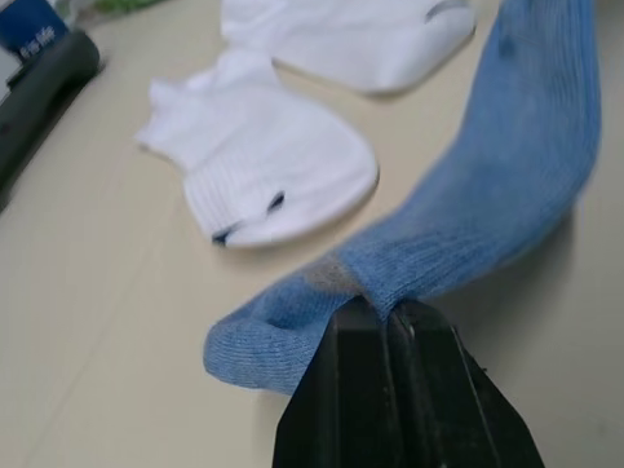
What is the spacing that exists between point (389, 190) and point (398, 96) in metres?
0.061

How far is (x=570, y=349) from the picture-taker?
0.430ft

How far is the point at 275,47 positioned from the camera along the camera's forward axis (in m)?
0.348

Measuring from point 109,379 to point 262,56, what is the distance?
0.226 m

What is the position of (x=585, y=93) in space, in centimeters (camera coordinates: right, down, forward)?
(7.4, -3.8, 13.7)

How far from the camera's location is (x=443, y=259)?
100 millimetres

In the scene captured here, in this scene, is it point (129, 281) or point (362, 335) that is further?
point (129, 281)

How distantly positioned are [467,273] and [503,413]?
43 millimetres

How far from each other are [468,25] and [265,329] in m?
0.200

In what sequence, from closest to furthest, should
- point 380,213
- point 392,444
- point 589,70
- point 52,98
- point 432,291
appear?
point 392,444
point 432,291
point 589,70
point 380,213
point 52,98

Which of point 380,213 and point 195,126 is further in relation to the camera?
point 195,126

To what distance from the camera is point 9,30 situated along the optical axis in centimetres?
52.8

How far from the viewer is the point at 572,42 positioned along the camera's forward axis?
0.146 metres

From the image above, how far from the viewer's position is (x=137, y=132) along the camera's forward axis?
0.388m

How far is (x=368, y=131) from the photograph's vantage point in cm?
24.2

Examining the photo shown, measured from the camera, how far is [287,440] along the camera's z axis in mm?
63

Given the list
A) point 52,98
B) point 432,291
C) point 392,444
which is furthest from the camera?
point 52,98

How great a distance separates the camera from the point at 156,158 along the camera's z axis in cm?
34.8

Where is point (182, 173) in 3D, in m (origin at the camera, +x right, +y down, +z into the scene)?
(-0.078, -0.036, 0.314)

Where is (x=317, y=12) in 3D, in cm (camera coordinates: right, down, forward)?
(0.4, -14.8, 34.9)

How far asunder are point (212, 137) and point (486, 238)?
23.8cm

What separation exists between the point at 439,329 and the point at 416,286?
0.018 m

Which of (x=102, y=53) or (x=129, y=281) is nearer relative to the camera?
(x=129, y=281)
